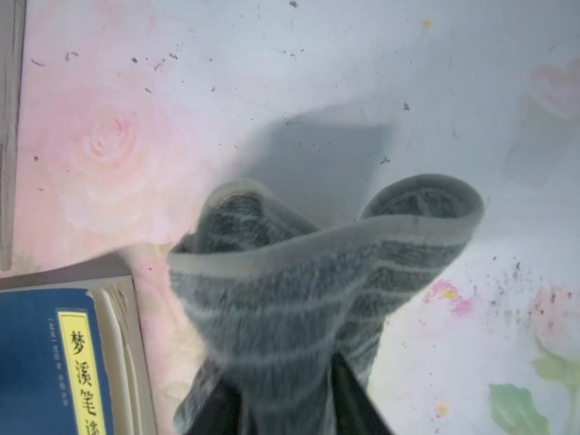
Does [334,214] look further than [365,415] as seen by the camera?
Yes

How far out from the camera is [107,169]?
0.526ft

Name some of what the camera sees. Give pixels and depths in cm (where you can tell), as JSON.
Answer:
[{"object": "book", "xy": [30, 357], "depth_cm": 14.9}, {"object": "grey striped cloth", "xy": [305, 294]}]

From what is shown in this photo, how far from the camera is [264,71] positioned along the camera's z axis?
0.156 m

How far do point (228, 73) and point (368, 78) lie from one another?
8.9 cm

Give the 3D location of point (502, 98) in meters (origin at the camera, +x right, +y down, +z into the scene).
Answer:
(0.125, -0.066, 0.153)

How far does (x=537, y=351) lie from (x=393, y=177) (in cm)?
13.3

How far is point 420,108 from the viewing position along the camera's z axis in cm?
15.5

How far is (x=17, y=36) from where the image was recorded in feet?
0.508

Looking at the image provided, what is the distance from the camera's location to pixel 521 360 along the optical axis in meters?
0.159

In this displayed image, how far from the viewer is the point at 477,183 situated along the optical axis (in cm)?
15.5

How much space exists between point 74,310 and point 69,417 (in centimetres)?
6.7

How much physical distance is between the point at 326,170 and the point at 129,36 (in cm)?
15.4

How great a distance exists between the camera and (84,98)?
0.158m

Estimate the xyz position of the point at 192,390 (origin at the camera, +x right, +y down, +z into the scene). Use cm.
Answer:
(-6.8, 11.1, 16.3)

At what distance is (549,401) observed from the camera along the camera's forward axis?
15.9 cm
